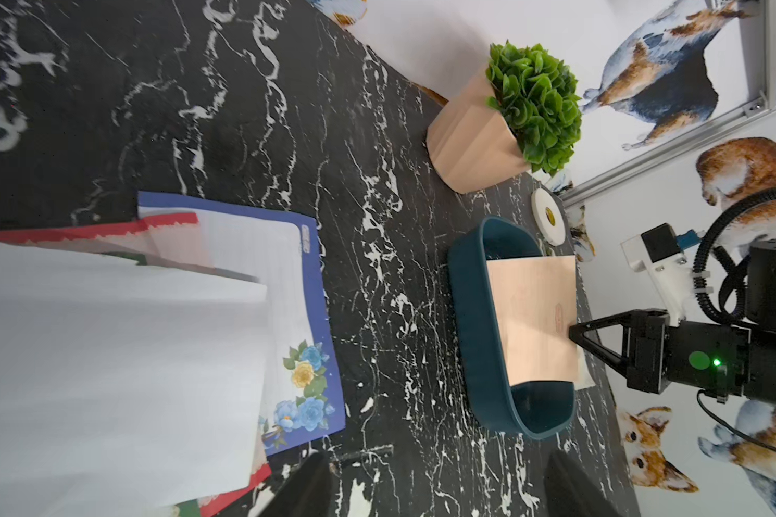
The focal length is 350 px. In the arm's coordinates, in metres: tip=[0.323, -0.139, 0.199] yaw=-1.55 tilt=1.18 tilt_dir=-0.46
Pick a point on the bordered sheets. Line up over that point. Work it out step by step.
Bordered sheets: at (286, 313)
Going straight down, the gripper lands at: (214, 471)
Error right in the picture ~ 0.024 m
Error up in the picture ~ 0.097 m
Picture right, in the arm's axes = (cos(yaw), sin(yaw)) = (cos(-1.55), sin(-1.55)) = (0.021, -1.000)
Picture up, in the arm's axes = (-sin(yaw), cos(yaw)) = (1.000, 0.021)
Move = error right * picture right + error up * picture up = 0.024 * (0.021, -1.000) + 0.097 * (1.000, 0.021) = (0.098, -0.022) m
New position = tip + move = (0.323, -0.139) + (0.098, -0.022) = (0.421, -0.161) m
Distance to move = sqrt(0.098**2 + (-0.022)**2) = 0.100 m
Already lined up (within 0.02 m)? 0.100 >= 0.02, so no
